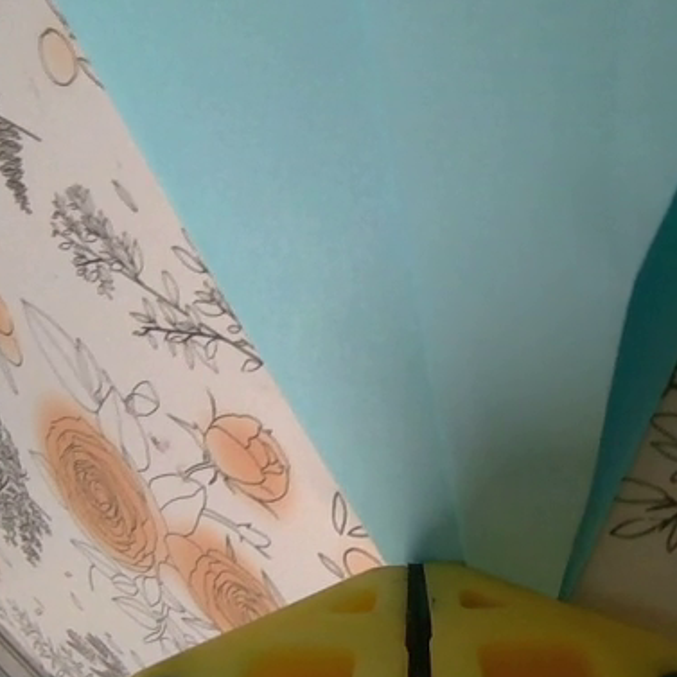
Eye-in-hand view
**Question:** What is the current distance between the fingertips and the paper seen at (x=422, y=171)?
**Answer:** Looks like 5.7 cm.

